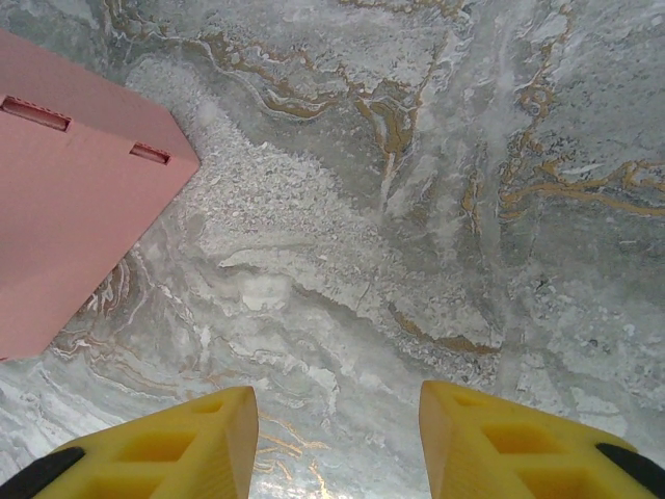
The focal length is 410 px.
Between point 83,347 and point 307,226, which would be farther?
point 83,347

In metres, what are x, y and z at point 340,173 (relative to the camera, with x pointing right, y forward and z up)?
(0.003, 0.163, 0.031)

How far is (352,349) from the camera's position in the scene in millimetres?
155

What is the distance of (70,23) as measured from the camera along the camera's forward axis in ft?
0.812

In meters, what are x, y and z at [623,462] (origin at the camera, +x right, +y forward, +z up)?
(0.042, 0.059, -0.031)

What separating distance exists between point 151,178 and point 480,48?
143 millimetres

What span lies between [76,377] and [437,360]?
194mm

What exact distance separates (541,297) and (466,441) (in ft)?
0.266

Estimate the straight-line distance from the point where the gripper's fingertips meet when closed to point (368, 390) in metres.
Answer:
0.061

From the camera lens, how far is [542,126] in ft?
0.440

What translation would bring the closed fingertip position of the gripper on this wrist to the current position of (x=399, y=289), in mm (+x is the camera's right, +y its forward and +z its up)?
(23, 56, 21)

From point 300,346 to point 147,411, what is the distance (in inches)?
3.59

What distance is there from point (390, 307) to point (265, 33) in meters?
0.136

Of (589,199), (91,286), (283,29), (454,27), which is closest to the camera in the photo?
(589,199)

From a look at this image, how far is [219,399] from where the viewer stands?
84 mm

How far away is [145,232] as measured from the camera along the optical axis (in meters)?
0.205

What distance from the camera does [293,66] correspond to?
0.581 ft

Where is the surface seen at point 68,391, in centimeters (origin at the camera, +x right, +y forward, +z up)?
(-14.5, 21.9, -7.7)

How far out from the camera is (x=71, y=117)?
0.445 ft

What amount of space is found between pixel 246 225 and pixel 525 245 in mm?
112

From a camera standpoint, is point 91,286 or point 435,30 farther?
point 91,286

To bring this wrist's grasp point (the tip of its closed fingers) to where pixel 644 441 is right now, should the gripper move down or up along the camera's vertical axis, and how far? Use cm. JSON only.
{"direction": "down", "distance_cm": 2.0}

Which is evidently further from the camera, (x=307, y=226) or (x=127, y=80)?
(x=127, y=80)

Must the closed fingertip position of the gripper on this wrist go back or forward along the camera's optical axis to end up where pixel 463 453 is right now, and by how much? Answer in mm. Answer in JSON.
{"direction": "back", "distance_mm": 28}

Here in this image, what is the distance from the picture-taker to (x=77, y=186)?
156mm

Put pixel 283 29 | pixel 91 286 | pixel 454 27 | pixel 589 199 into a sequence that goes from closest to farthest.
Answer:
pixel 589 199
pixel 454 27
pixel 283 29
pixel 91 286

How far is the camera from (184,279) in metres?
0.192
